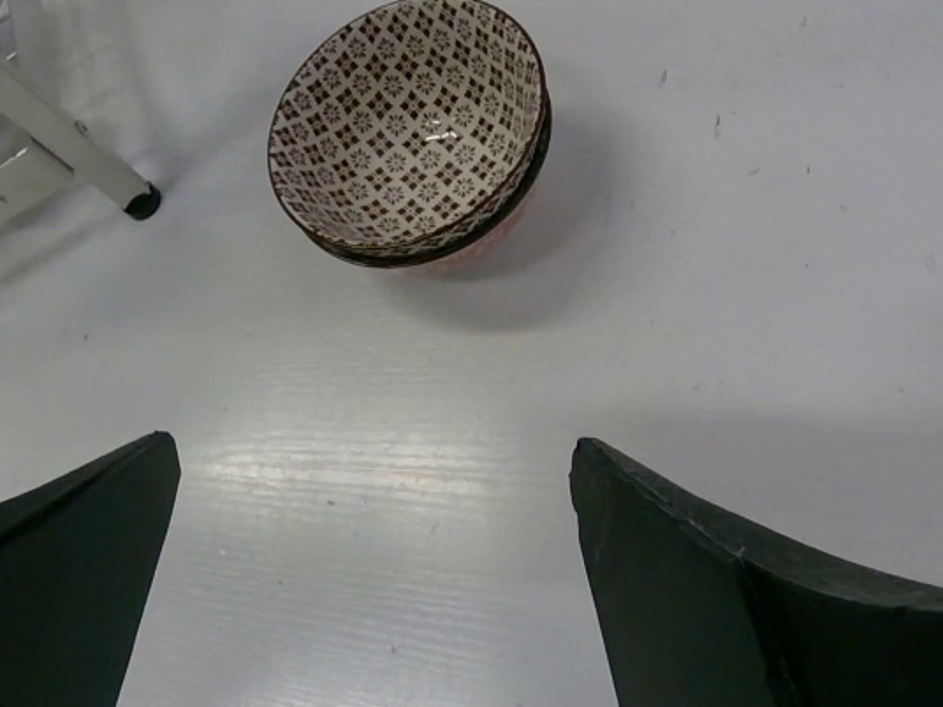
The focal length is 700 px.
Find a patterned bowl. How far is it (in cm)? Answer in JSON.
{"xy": [412, 127], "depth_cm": 32.7}
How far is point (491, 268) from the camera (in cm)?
32.2
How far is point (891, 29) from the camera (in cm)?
29.4
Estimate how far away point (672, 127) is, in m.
0.313
